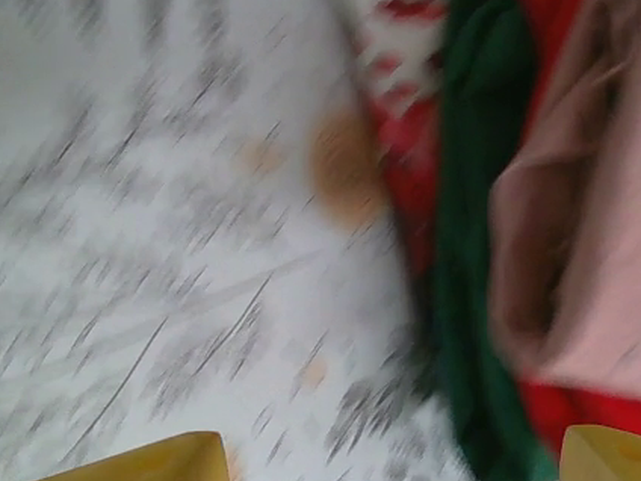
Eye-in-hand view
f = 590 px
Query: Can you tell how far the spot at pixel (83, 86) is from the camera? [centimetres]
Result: approximately 16.3 centimetres
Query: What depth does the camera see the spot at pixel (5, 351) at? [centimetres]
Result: approximately 14.5 centimetres
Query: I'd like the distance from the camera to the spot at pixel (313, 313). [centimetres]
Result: approximately 21.2 centimetres
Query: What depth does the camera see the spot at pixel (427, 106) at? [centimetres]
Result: approximately 21.6 centimetres
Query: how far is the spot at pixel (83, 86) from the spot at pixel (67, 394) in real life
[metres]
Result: approximately 0.080 metres
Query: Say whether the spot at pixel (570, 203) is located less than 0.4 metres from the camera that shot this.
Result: yes
